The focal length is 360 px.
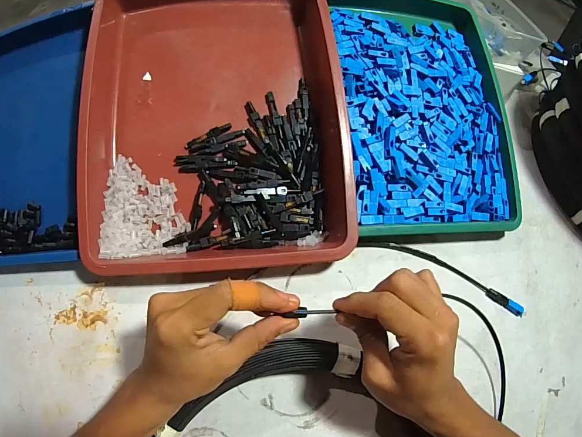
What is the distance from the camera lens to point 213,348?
23.1 centimetres

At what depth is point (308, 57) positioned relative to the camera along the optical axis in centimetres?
39.2

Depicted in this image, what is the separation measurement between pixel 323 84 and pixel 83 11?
30.9 centimetres

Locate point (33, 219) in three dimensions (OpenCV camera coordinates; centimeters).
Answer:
(-29.1, -0.7, 33.6)

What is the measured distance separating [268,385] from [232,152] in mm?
235

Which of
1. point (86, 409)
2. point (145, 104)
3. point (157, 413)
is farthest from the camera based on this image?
point (145, 104)

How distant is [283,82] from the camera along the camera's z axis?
392 mm

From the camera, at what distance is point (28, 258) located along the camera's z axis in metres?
0.314

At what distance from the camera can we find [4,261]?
1.019 ft

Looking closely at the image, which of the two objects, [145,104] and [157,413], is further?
[145,104]

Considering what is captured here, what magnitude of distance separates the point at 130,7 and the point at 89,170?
227 mm

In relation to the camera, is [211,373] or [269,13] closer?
[211,373]

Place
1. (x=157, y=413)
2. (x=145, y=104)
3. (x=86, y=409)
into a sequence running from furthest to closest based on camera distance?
(x=145, y=104)
(x=86, y=409)
(x=157, y=413)

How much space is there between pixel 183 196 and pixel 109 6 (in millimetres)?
252

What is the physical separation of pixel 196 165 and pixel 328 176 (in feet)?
0.452

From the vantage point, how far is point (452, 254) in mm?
384

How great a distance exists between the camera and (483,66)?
0.401 metres

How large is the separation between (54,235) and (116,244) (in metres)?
0.092

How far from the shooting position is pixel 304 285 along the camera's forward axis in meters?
0.354

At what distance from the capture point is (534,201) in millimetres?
435

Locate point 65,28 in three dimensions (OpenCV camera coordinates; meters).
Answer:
(-0.271, -0.251, 0.344)

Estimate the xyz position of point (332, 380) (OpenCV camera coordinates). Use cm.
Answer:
(4.1, 14.7, 30.8)
